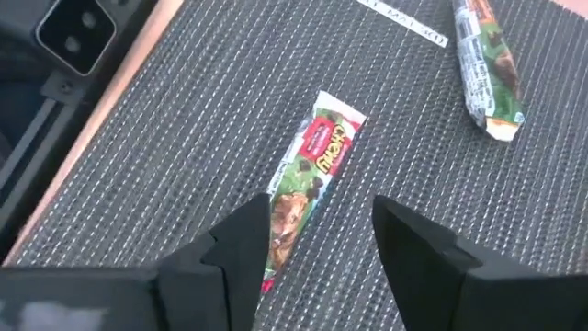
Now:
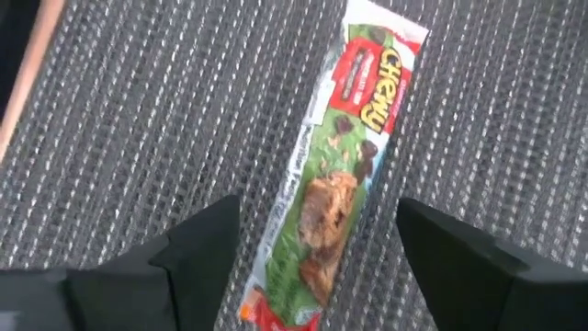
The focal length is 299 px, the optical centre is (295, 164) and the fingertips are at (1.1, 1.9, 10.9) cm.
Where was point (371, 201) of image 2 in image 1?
[317, 216]
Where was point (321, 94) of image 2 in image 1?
[294, 145]
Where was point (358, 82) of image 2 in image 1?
[317, 142]
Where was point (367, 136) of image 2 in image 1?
[318, 174]
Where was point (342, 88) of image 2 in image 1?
[307, 144]
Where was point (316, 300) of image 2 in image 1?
[273, 265]
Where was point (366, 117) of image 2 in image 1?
[319, 163]
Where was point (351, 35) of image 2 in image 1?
[317, 114]
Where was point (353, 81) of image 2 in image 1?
[314, 141]
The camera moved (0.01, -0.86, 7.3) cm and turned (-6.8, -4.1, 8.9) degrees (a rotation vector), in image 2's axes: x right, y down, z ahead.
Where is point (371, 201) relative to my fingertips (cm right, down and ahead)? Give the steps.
Match in image 1: (317, 216)
Lens distortion: small
Without the rotation = (317, 216) rotated by (6.8, 4.1, -8.9) degrees = (343, 175)
Disparity in x = 343 - 371 = -28 px
Pixels from centre = 343 - 295 = 48 px
Depth = (focal length · move right - pixels from centre · move ahead) / disparity = (299 · 0.01 - 48 · 7.3) / (-28) = (2.99 - 350.4) / (-28) = -347.41 / (-28) = 12.4 cm
Right of the camera = (x - centre x) · depth / focal length = (371 - 295) · 12.4 / 299 = 3.2 cm
Down from the camera = (y - centre y) · depth / focal length = (201 - 164) · 12.4 / 299 = 1.5 cm
From the fingertips = (right, down, depth) - fingertips = (3.2, 1.5, 12.4) - (1.1, 1.9, 10.9) = (2.1, -0.4, 1.5) cm
Between the fingers? no
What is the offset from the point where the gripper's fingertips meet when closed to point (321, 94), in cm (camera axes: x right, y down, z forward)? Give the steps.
Match in image 1: (294, 145)
Lens distortion: small
Without the rotation = (294, 145) rotated by (6.8, 4.1, -8.9) degrees = (310, 108)
Disparity in y = 108 - 94 = 14 px
Pixels from centre = 108 - 164 = -56 px
Depth = (focal length · move down - pixels from centre · move ahead) / disparity = (299 · (-0.86) - (-56) · 7.3) / 14 = (-257.14 - (-408.8)) / 14 = 151.66 / 14 = 10.8 cm
Right of the camera = (x - centre x) · depth / focal length = (321 - 295) · 10.8 / 299 = 0.9 cm
Down from the camera = (y - centre y) · depth / focal length = (94 - 164) · 10.8 / 299 = -2.5 cm
From the fingertips = (right, down, depth) - fingertips = (0.9, -2.5, 10.8) - (1.1, 1.9, 10.9) = (-0.2, -4.4, -0.1) cm
Between the fingers? no
